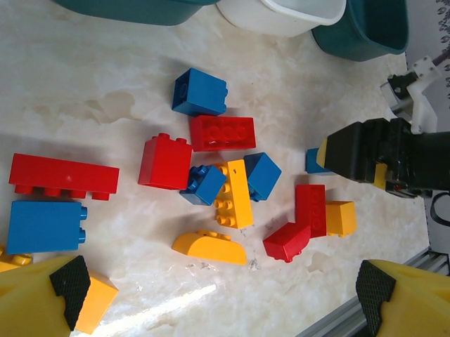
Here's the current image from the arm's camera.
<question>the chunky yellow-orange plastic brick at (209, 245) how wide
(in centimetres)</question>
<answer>2.4 cm</answer>
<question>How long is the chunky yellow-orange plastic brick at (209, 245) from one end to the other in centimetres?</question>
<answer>6.4 cm</answer>
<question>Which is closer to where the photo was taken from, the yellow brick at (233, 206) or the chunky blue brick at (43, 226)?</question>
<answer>the chunky blue brick</answer>
